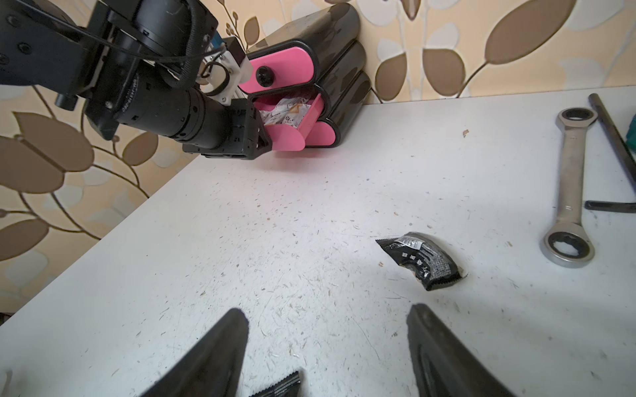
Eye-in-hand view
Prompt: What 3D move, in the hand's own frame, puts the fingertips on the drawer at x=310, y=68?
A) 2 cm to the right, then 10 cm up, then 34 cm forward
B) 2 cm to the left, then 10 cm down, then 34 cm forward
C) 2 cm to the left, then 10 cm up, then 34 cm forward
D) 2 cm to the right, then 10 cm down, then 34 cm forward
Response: C

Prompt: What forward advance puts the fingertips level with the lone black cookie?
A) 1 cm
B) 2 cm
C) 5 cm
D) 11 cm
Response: D

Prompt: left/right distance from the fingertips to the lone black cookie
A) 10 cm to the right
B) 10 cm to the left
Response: A

